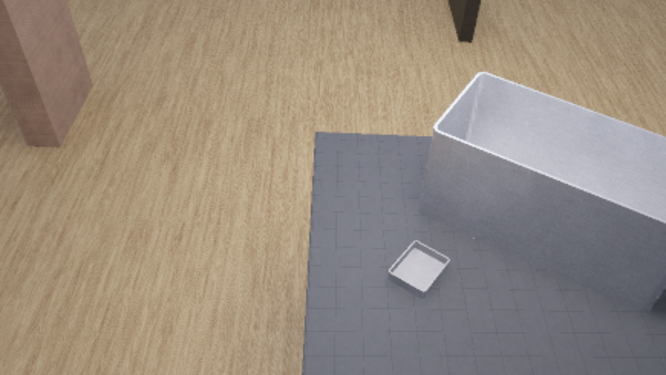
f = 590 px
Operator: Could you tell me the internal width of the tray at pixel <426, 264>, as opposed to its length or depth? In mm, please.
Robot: 53 millimetres
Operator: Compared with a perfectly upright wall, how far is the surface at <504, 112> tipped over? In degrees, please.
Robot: 0 degrees
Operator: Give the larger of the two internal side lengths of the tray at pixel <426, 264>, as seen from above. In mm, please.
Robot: 67 millimetres
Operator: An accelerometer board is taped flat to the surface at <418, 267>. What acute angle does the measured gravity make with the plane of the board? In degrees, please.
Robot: 90 degrees
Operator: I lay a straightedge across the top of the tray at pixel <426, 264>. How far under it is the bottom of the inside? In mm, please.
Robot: 14 millimetres
